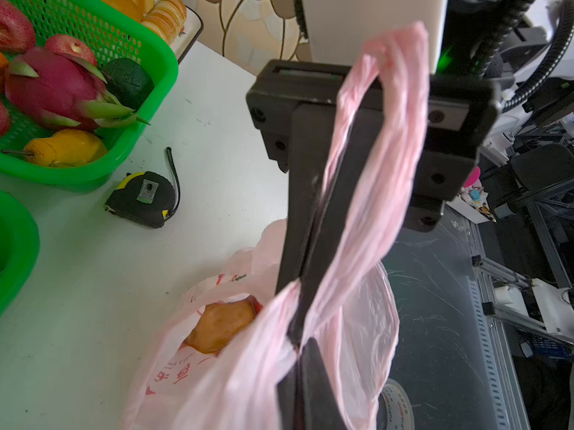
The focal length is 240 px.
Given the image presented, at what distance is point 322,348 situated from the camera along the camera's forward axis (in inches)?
3.52

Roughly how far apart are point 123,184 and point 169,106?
0.187 metres

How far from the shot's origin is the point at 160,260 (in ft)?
1.134

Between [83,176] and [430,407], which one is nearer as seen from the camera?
[83,176]

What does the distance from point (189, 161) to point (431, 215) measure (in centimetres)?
39.9

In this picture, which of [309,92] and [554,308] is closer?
[309,92]

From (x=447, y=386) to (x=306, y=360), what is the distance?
0.574 m

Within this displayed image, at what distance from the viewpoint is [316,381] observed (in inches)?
2.66

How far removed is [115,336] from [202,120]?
350mm

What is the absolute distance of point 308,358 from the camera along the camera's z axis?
0.074m

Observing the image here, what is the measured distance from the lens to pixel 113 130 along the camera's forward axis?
32.8 centimetres

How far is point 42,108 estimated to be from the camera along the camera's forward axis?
29.0 cm

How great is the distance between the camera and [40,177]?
0.805 ft

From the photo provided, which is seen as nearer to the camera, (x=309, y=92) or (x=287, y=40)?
(x=309, y=92)

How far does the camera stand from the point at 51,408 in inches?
10.01

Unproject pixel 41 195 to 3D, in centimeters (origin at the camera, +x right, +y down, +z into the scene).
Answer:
(-30.7, -2.3, 32.0)

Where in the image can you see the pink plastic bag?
(217, 372)

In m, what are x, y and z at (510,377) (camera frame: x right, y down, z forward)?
(0.540, 0.367, 0.548)
